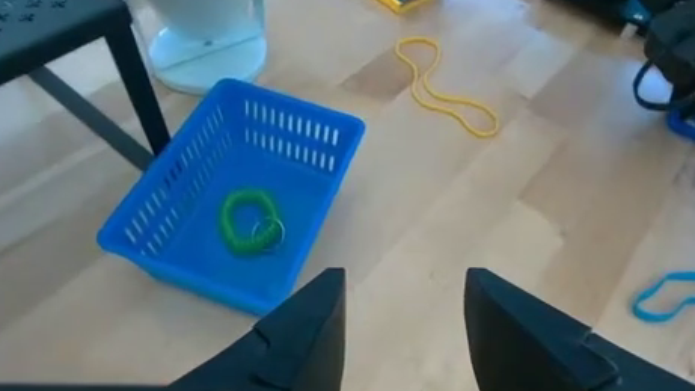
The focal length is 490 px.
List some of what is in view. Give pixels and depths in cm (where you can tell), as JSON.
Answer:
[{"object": "yellow band", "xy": [430, 103]}, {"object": "blue basket", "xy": [235, 193], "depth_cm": 35.4}]

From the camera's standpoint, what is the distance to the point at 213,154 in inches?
14.47

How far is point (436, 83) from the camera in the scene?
46.3 centimetres

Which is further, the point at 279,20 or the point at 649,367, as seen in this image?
the point at 279,20

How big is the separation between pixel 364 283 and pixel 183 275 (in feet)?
0.402

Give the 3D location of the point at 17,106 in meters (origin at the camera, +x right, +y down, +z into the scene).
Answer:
(-0.271, -0.073, 0.405)

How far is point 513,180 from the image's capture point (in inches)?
15.72

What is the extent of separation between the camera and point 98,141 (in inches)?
15.34

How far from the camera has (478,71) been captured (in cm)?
47.9

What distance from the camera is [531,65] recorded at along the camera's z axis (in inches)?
19.40

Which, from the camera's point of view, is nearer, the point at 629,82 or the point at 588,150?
the point at 588,150

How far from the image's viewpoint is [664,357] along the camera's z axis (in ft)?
1.040

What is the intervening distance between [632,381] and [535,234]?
329 mm

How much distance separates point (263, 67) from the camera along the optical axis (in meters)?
0.454

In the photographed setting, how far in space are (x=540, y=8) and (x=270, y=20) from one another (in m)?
0.308

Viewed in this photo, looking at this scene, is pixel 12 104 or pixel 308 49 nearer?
pixel 12 104

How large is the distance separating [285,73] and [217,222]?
0.570 ft

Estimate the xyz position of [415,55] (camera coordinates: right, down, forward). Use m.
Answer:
(0.068, -0.139, 0.486)
